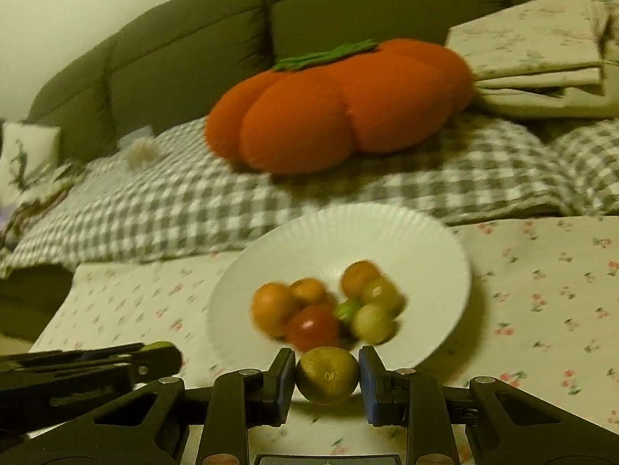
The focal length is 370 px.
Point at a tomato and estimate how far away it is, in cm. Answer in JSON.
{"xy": [313, 326], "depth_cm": 24.7}
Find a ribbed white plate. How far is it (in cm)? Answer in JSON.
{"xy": [408, 244], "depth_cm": 31.2}
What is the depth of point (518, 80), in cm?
41.6
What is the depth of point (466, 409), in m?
0.083
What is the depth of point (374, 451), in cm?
20.5
